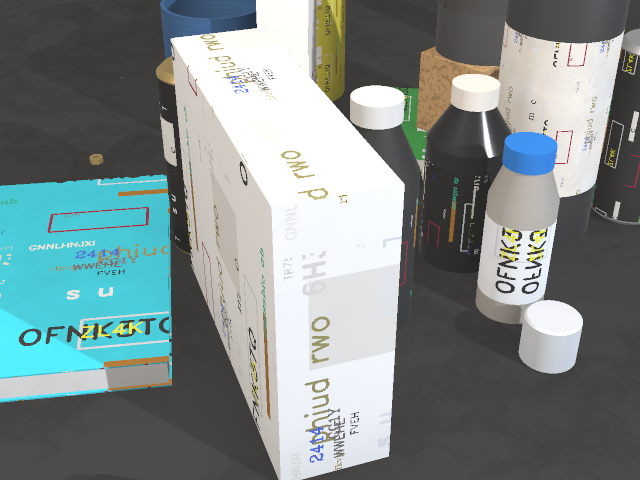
the camera and point 432,171 more than 1100 mm apart? True or false?
Answer: false
what depth is the bottle @ 461,174 at
In mm, please.
Answer: approx. 569 mm
Give the depth of the box @ 291,248 relative to the camera. In mm, please.
Answer: approx. 377 mm
